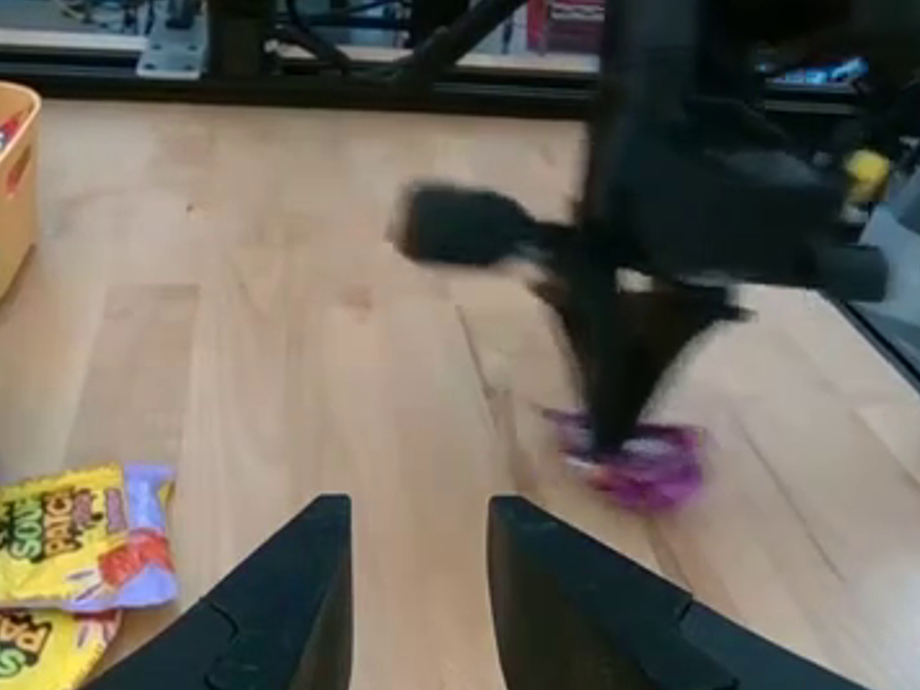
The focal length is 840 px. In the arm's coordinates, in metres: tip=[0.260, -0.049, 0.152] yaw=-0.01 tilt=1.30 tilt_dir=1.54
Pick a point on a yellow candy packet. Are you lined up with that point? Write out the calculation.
Yellow candy packet: at (60, 541)
Spot straight below the gripper: below the image
Gap right in the image ≈ -0.106 m
Gap up in the image ≈ 0.131 m
Image right, in the arm's axes = (cos(yaw), sin(yaw)) = (cos(-0.01), sin(-0.01)) = (1.000, -0.010)
Image up, in the arm's axes = (-sin(yaw), cos(yaw)) = (0.010, 1.000)
Move = gap right × image right + gap up × image up = -0.106 × (1.000, -0.010) + 0.131 × (0.010, 1.000) = (-0.105, 0.132) m
Goal = tip + move = (0.260, -0.049) + (-0.105, 0.132) = (0.155, 0.083) m
Length of the move = √((-0.105)² + 0.132²) = 0.169 m
Lined up (within 0.02 m)? 0.169 ≥ 0.02, so no
